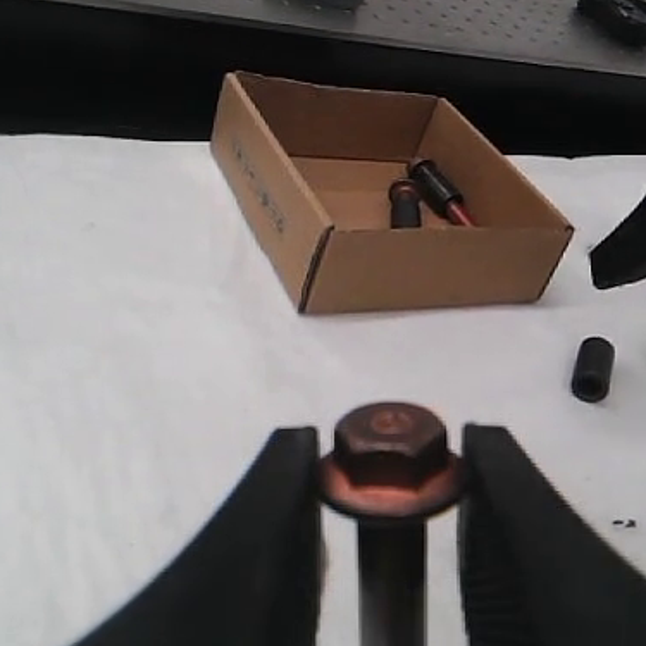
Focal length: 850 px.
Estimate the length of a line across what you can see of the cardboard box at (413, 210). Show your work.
Actual size ≈ 18.3 cm
Opposite edges: (232, 188), (570, 229)
Size in the image = √((570 - 232)² + (229 - 188)²) = 340 px
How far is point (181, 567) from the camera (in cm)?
8.1
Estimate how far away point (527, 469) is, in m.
0.101
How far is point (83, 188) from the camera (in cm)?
43.2
